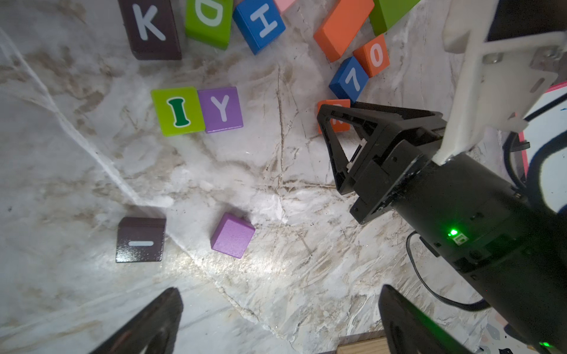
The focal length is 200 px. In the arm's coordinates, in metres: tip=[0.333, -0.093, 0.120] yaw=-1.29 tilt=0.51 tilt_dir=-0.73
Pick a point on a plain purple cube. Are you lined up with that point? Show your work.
Plain purple cube: at (235, 231)
Going straight down, the gripper lands at: (235, 224)
Error right in the image ≈ -0.001 m
Error up in the image ≈ -0.006 m
Image right, in the arm's axes = (cos(yaw), sin(yaw)) = (cos(-1.29), sin(-1.29)) = (0.277, -0.961)
Image up, in the arm's axes = (-sin(yaw), cos(yaw)) = (0.961, 0.277)
Move = error right * image right + error up * image up = -0.001 * (0.277, -0.961) + (-0.006) * (0.961, 0.277) = (-0.006, -0.001) m
New position = tip + move = (0.333, -0.093) + (-0.006, -0.001) = (0.327, -0.094) m
Distance to move = sqrt((-0.006)^2 + (-0.001)^2) = 0.006 m
Lined up (within 0.02 m)? 0.006 < 0.02, so yes
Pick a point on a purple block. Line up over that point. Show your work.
Purple block: at (219, 100)
Going straight down, the gripper lands at: (235, 224)
Error right in the image ≈ -0.008 m
Error up in the image ≈ 0.097 m
Image right, in the arm's axes = (cos(yaw), sin(yaw)) = (cos(-1.29), sin(-1.29)) = (0.277, -0.961)
Image up, in the arm's axes = (-sin(yaw), cos(yaw)) = (0.961, 0.277)
Move = error right * image right + error up * image up = -0.008 * (0.277, -0.961) + 0.097 * (0.961, 0.277) = (0.091, 0.035) m
New position = tip + move = (0.333, -0.093) + (0.091, 0.035) = (0.424, -0.058) m
Distance to move = sqrt(0.091^2 + 0.035^2) = 0.097 m
Already lined up (within 0.02 m)? 0.097 >= 0.02, so no
